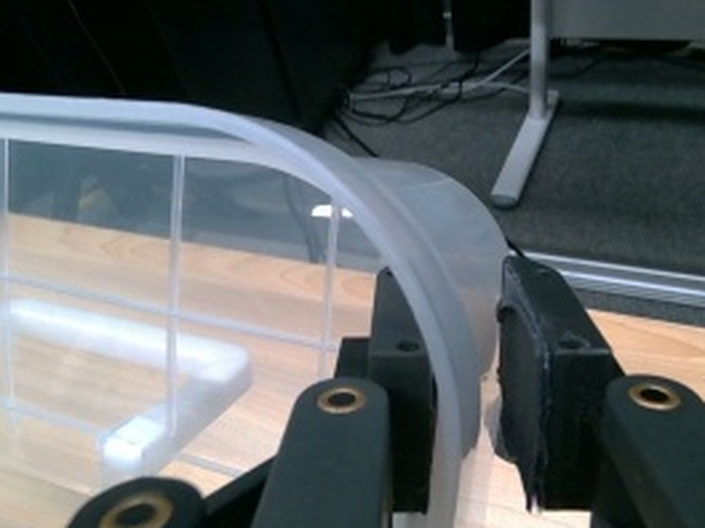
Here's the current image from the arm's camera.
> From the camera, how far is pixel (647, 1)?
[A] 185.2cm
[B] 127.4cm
B
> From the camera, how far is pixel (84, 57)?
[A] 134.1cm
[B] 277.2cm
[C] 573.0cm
A
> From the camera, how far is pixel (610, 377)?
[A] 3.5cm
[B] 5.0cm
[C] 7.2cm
C
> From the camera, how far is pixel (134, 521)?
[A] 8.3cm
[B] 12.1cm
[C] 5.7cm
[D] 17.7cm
C
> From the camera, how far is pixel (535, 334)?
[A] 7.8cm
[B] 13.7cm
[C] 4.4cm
A
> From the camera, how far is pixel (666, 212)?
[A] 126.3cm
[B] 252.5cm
A
